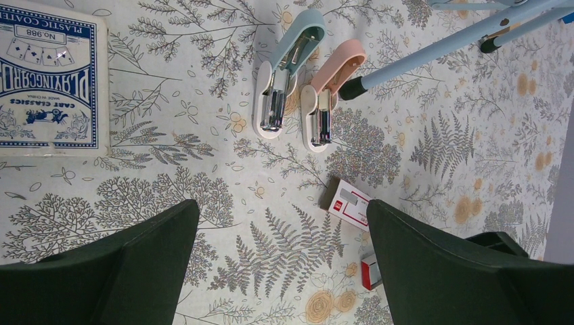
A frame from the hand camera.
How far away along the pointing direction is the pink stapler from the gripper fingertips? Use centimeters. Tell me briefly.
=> The along-axis distance from the fingertips to the pink stapler works out to 14.6 centimeters.
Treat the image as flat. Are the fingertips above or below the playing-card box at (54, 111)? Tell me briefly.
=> The fingertips appear below the playing-card box at (54, 111) in the image.
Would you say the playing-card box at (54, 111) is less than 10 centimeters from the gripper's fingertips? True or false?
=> False
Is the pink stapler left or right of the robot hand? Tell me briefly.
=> To center on the pink stapler, the arm must translate right.
